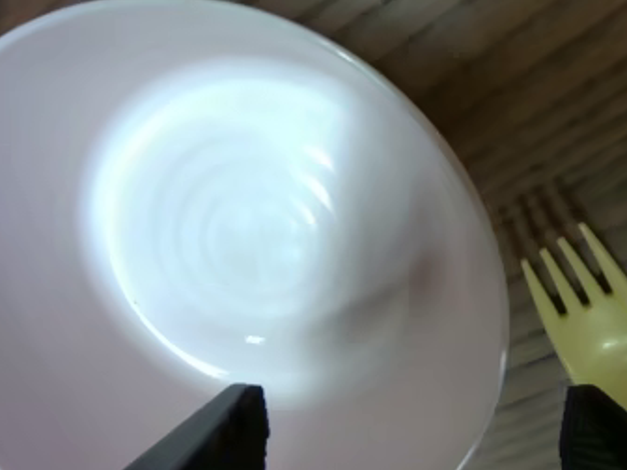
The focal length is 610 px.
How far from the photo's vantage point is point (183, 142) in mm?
151

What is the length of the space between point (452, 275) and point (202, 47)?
0.07 m

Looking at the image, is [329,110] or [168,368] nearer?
[329,110]

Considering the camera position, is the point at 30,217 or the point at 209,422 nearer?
the point at 209,422

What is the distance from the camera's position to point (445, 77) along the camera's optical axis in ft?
0.45

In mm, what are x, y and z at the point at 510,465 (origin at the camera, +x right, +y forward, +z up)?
(57, 170, -66)

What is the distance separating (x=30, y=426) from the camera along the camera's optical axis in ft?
0.48

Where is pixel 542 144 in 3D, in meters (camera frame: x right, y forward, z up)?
(0.055, 0.138, 0.022)

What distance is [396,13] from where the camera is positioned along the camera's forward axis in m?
0.14

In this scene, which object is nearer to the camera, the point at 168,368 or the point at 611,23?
the point at 611,23

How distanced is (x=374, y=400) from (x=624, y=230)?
2.95 inches

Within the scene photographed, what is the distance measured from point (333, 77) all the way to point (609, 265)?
0.08 metres

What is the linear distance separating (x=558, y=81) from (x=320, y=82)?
0.182ft

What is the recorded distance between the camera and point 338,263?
15.5 cm

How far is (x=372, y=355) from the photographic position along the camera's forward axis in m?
0.16

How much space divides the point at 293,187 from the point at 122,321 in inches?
2.29

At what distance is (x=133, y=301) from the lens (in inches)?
6.62

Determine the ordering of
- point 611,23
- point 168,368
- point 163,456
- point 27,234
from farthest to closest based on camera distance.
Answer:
point 168,368 > point 27,234 > point 611,23 > point 163,456

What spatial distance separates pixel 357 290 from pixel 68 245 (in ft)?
0.23

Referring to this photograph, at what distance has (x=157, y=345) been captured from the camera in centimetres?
17.1

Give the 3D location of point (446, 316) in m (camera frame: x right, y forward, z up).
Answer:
(0.030, 0.135, -0.018)

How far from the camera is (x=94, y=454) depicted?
15.3 centimetres

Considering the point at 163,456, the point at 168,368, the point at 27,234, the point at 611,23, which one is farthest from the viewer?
the point at 168,368
